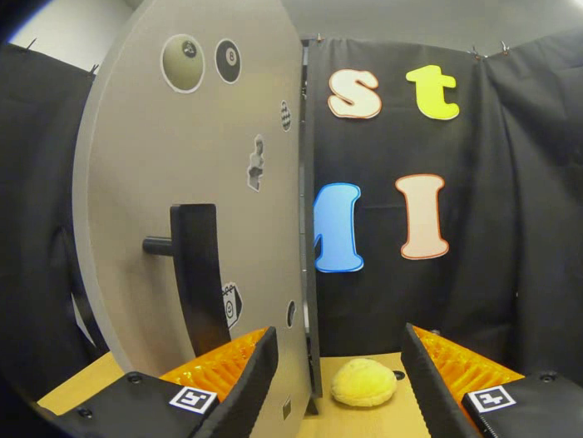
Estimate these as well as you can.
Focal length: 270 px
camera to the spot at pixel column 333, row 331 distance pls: 87.6 centimetres
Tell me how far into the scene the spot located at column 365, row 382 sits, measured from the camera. 52.4 centimetres
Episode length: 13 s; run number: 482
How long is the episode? 13 s
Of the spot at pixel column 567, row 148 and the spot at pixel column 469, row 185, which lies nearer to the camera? the spot at pixel column 567, row 148
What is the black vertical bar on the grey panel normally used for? Pulling the panel open or shut
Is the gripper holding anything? No, the gripper's fingers are open and not holding anything.
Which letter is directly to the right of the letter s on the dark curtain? The yellow letter t
